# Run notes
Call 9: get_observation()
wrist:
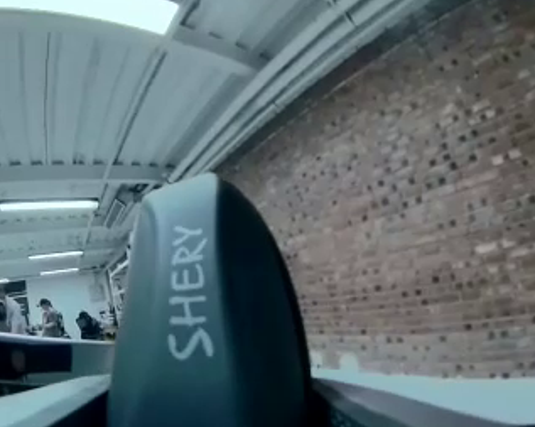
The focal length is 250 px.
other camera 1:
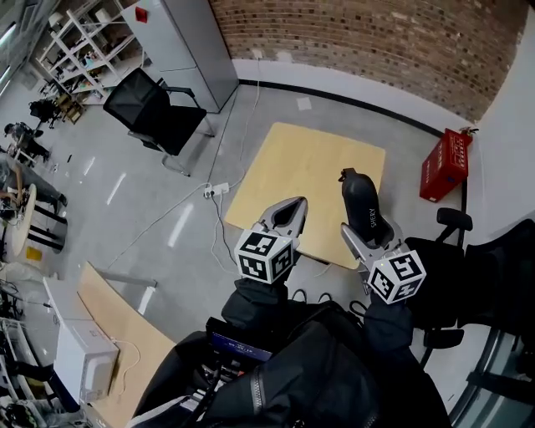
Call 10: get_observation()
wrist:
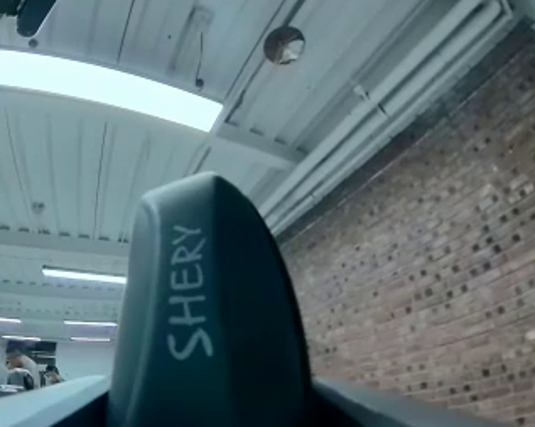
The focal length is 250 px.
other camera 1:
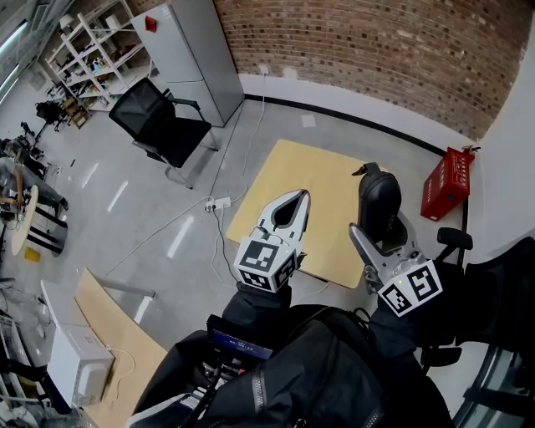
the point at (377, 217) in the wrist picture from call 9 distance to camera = 167 cm
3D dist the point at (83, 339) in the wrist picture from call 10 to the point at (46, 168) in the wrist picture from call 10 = 384 cm
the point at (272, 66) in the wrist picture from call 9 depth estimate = 169 cm
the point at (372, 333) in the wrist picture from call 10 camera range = 163 cm
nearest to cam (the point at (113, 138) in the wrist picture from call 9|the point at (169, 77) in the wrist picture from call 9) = the point at (169, 77) in the wrist picture from call 9
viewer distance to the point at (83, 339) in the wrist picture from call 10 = 364 cm
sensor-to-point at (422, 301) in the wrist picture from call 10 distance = 143 cm
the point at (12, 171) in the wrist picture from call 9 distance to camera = 188 cm
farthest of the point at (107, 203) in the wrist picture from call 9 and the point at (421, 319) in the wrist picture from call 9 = the point at (107, 203) in the wrist picture from call 9
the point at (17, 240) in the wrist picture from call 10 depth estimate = 196 cm
